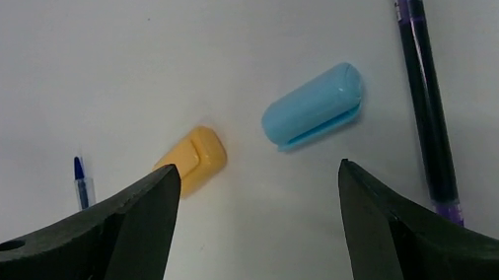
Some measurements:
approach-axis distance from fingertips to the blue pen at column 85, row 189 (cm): 5.3
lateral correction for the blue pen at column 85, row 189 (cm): 12.1 to the left
